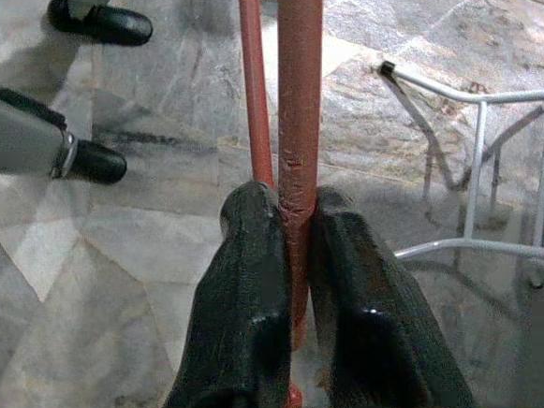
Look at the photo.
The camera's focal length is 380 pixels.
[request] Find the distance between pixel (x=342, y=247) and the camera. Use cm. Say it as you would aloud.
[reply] Seven centimetres.
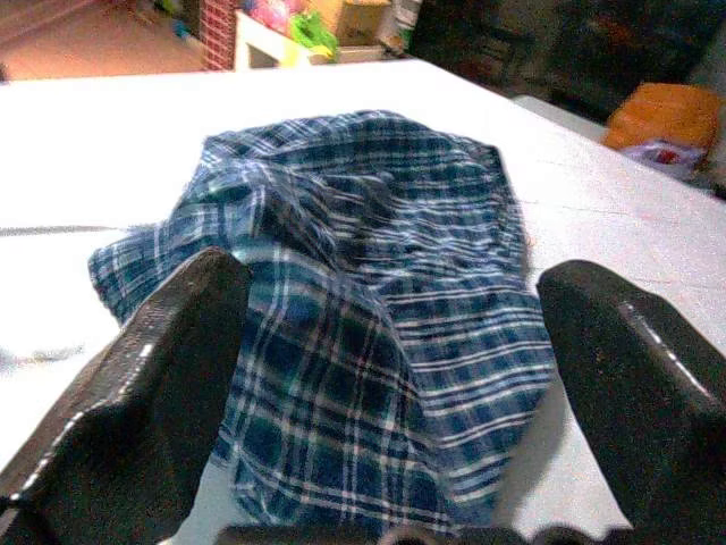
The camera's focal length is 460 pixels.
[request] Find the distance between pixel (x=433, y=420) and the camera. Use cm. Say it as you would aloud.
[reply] Twenty-three centimetres.
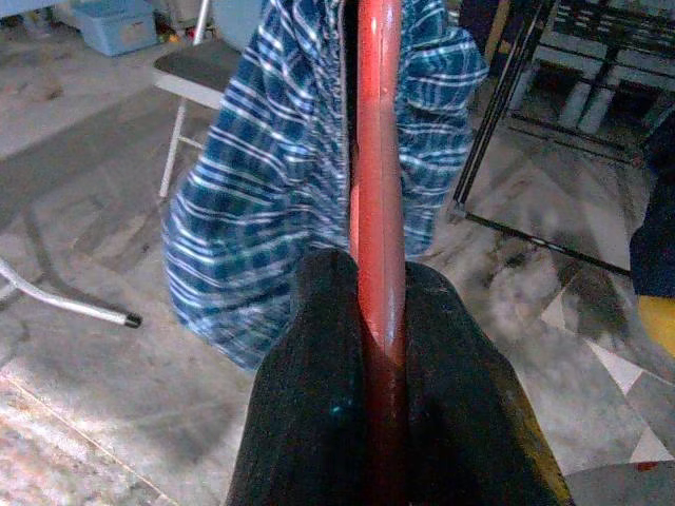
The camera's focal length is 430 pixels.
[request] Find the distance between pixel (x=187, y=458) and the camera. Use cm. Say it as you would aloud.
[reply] Seventy-nine centimetres.
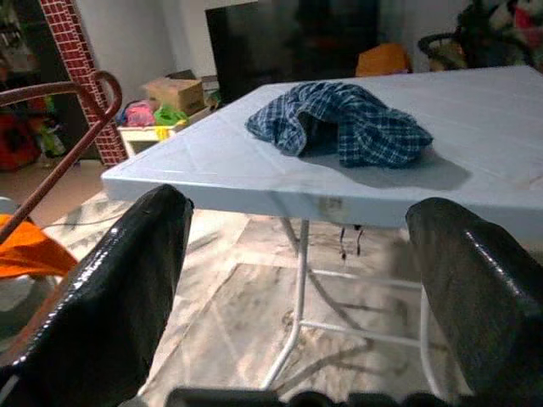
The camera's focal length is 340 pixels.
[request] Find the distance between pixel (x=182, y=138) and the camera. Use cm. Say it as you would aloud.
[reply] Seventy-one centimetres.
